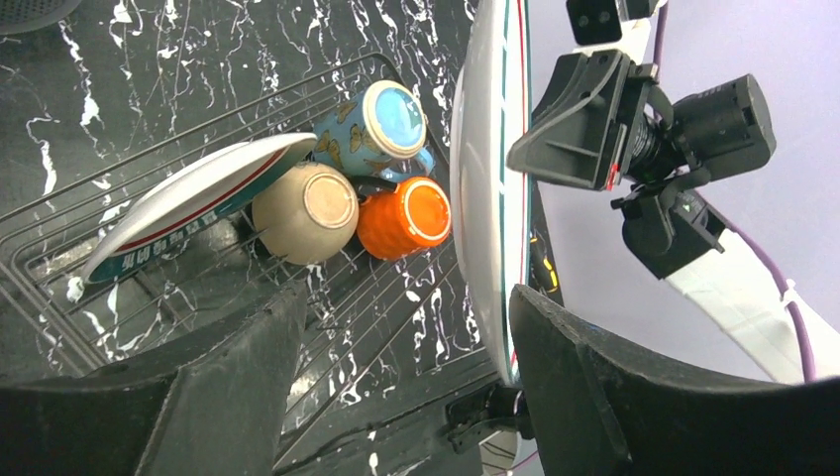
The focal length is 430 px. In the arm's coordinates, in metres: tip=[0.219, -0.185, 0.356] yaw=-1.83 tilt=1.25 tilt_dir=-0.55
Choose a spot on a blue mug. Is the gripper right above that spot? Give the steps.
Blue mug: pixel (381, 124)
Spot straight below the gripper: (170, 330)
Offset right in the image ≈ 0.131 m
Offset up in the image ≈ 0.202 m
Image right, in the arm's axes = (cos(yaw), sin(yaw)) = (cos(-1.83), sin(-1.83)) = (-0.256, -0.967)
Image up, in the arm's axes = (-sin(yaw), cos(yaw)) = (0.967, -0.256)
Move = offset right × image right + offset up × image up = 0.131 × (-0.256, -0.967) + 0.202 × (0.967, -0.256) = (0.162, -0.178) m
Target = tip + move = (0.219, -0.185) + (0.162, -0.178) = (0.381, -0.363) m
Length of the move = √(0.162² + (-0.178)²) = 0.241 m
Lined up (within 0.02 m)? 0.241 ≥ 0.02, so no
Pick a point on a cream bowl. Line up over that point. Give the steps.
Cream bowl: pixel (305, 203)
Spot straight below the gripper: (170, 330)
Offset right in the image ≈ 0.084 m
Offset up in the image ≈ 0.121 m
Image right, in the arm's axes = (cos(yaw), sin(yaw)) = (cos(-1.83), sin(-1.83)) = (-0.256, -0.967)
Image up, in the arm's axes = (-sin(yaw), cos(yaw)) = (0.967, -0.256)
Move = offset right × image right + offset up × image up = 0.084 × (-0.256, -0.967) + 0.121 × (0.967, -0.256) = (0.096, -0.112) m
Target = tip + move = (0.219, -0.185) + (0.096, -0.112) = (0.315, -0.297) m
Length of the move = √(0.096² + (-0.112)²) = 0.148 m
Lined up before moving (within 0.02 m)? 0.148 ≥ 0.02, so no
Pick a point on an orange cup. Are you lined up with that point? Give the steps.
Orange cup: pixel (406, 213)
Spot straight below the gripper: (170, 330)
Offset right in the image ≈ 0.190 m
Offset up in the image ≈ 0.129 m
Image right, in the arm's axes = (cos(yaw), sin(yaw)) = (cos(-1.83), sin(-1.83)) = (-0.256, -0.967)
Image up, in the arm's axes = (-sin(yaw), cos(yaw)) = (0.967, -0.256)
Move = offset right × image right + offset up × image up = 0.190 × (-0.256, -0.967) + 0.129 × (0.967, -0.256) = (0.076, -0.217) m
Target = tip + move = (0.219, -0.185) + (0.076, -0.217) = (0.295, -0.402) m
Length of the move = √(0.076² + (-0.217)²) = 0.230 m
Lined up (within 0.02 m)? 0.230 ≥ 0.02, so no
